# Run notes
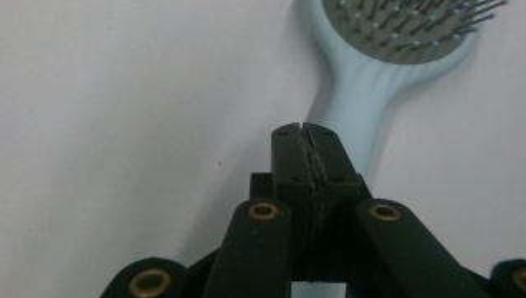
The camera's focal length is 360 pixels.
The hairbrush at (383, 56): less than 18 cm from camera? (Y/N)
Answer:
Y.
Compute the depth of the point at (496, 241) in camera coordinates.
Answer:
13.5 cm.
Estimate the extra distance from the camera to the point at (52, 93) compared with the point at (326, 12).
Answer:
3.0 cm.
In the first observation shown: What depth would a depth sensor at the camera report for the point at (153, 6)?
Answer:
16.3 cm.
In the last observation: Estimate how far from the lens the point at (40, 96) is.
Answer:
15.4 cm.
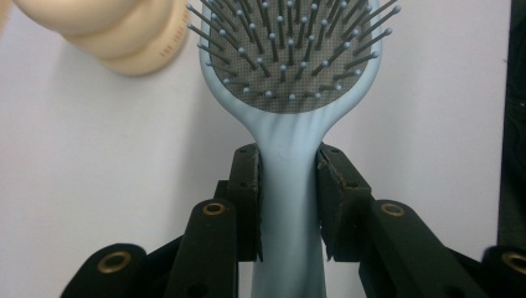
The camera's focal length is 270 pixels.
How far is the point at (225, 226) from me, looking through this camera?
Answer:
6.5 cm.
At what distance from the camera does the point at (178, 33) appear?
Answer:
24.2 cm.
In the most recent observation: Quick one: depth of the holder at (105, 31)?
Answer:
19.6 cm.
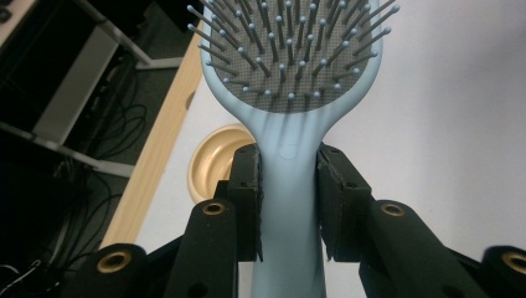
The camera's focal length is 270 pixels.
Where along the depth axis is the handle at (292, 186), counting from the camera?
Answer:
9.2 cm.
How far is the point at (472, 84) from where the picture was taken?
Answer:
30.3 cm.
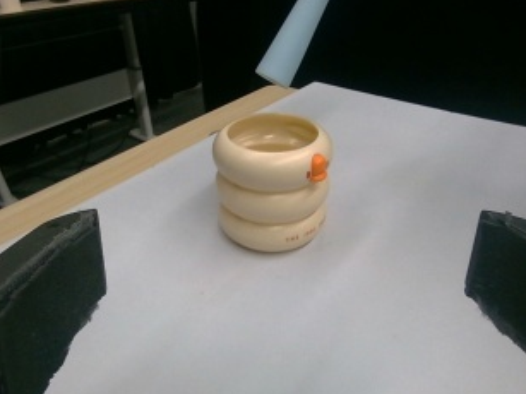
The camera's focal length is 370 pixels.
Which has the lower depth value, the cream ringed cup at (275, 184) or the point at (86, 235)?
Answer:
The point at (86, 235).
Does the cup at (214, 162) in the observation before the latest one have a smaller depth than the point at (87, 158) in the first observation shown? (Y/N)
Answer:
N.
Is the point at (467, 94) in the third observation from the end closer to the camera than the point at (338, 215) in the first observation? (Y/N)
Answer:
N.
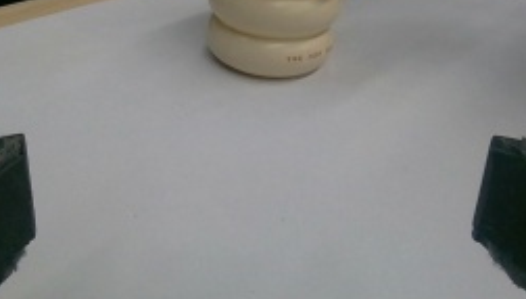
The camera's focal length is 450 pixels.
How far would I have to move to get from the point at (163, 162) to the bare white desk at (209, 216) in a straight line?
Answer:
4.9 cm.
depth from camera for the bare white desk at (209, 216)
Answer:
23.4 cm.
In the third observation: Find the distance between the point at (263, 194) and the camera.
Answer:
9.3 cm.
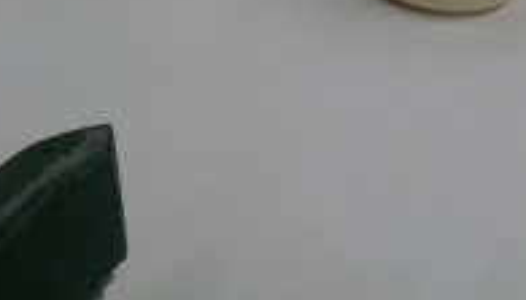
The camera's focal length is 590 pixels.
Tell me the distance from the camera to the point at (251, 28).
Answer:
31.8 cm.
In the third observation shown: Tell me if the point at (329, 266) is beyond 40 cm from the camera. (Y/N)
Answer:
N.
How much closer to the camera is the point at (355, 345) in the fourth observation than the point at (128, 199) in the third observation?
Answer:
21.1 cm.
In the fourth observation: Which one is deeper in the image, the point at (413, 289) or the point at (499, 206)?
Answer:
The point at (499, 206).
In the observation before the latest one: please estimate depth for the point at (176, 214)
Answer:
23.2 cm.
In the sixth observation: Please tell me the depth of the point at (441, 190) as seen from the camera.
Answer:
22.6 cm.
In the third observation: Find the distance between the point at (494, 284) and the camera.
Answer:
5.6 cm.
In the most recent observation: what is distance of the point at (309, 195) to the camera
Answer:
22.6 cm.
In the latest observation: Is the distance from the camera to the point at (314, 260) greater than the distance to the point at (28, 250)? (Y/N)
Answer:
Y.
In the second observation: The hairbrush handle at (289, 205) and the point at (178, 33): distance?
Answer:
21.3 cm.
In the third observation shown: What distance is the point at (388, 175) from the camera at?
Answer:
29.8 cm.
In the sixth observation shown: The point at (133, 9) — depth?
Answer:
33.4 cm.
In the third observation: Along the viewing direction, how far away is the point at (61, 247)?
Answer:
148.3 cm.
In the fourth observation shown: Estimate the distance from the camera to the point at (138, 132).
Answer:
211.4 cm.
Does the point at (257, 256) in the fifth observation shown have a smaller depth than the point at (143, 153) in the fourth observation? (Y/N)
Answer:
Y.
